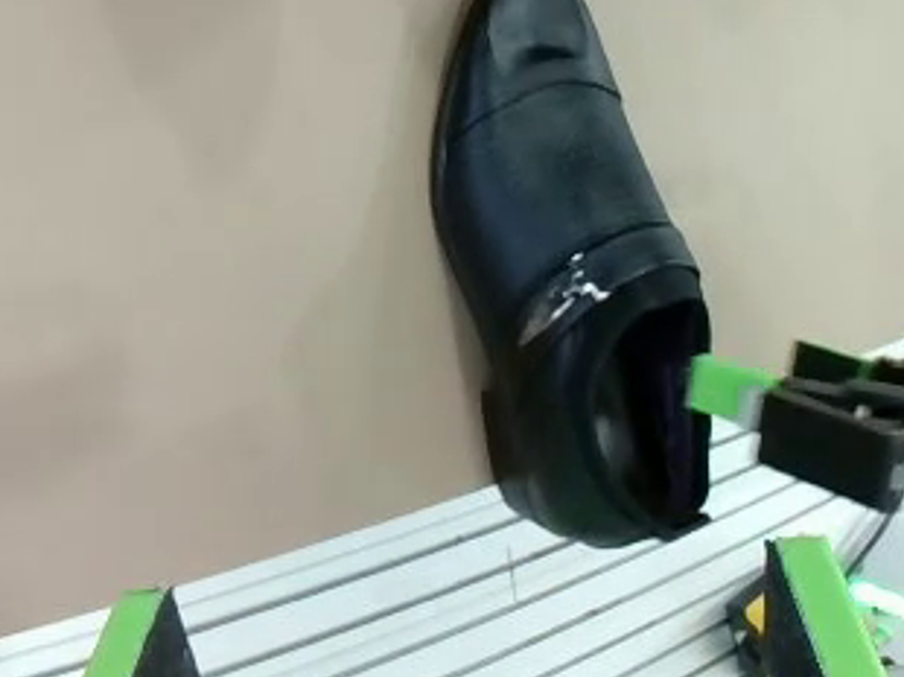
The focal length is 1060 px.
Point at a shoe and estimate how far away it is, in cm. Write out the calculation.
Location: (570, 275)
Edge pixels: (452, 279), (674, 228)
Span in pixels = √((674 - 452)² + (279 - 228)²) = 228 px
Physical span ≈ 10.2 cm
Depth = focal length · physical span / span in pixels = 1060 · 10.2 / 228 = 47.4 cm
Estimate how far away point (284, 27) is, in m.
0.44
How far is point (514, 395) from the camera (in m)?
0.45
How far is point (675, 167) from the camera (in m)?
0.57
